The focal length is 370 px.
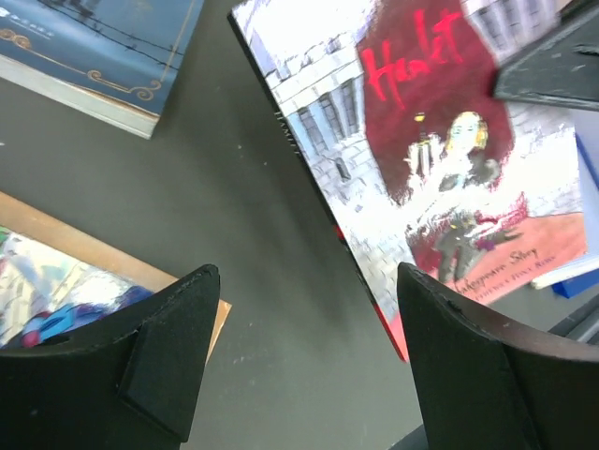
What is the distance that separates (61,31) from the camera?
0.186 meters

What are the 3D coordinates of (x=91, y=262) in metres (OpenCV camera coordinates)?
(-0.101, 0.017, 0.172)

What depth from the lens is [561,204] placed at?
7.75 inches

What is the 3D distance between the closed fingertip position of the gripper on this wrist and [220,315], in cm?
8.2

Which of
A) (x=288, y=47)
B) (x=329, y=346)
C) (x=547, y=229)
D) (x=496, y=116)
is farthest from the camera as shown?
(x=329, y=346)

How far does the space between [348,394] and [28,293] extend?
0.627 ft

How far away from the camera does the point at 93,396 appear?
64mm

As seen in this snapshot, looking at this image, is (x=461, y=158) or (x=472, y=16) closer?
(x=472, y=16)

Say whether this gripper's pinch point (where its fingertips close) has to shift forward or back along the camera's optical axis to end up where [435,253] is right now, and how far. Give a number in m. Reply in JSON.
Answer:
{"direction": "forward", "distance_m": 0.039}

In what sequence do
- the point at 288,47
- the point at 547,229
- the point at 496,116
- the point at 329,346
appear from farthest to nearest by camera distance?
the point at 329,346 > the point at 547,229 > the point at 496,116 > the point at 288,47

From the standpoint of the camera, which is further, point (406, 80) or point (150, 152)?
point (150, 152)

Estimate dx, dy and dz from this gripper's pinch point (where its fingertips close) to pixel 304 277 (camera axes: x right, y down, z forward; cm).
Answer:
(-0.1, 1.6, 10.0)

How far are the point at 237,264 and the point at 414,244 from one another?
0.106m

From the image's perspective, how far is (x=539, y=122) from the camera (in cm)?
17.6

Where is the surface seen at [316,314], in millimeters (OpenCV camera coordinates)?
(8, 60, 247)

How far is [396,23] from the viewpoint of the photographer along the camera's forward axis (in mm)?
144

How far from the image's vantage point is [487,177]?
182 millimetres

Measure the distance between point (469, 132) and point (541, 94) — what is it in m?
0.034

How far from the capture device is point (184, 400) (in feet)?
0.360

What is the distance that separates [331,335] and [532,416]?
19.4 centimetres

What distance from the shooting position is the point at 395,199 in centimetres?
17.2

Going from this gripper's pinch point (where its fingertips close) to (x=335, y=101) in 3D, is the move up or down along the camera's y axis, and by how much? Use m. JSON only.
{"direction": "up", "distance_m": 0.069}

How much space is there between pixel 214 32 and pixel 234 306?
0.197 metres

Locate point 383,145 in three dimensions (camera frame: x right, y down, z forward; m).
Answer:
(0.035, -0.035, 0.161)

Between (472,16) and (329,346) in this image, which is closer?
(472,16)

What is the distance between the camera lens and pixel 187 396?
11.2cm

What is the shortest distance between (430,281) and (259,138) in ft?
0.588
